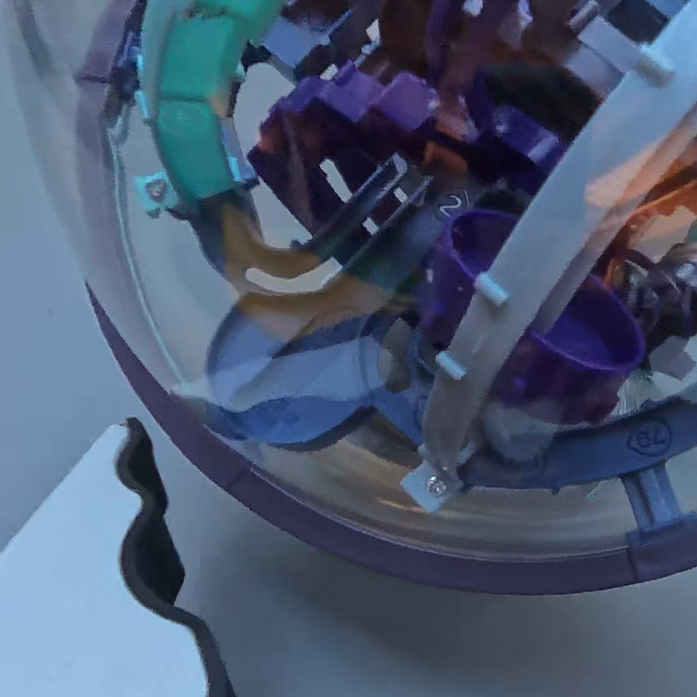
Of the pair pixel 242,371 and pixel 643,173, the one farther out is pixel 242,371.
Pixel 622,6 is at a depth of 6.9 cm.
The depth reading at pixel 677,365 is 8.0 cm.
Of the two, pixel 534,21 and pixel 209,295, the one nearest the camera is pixel 534,21.
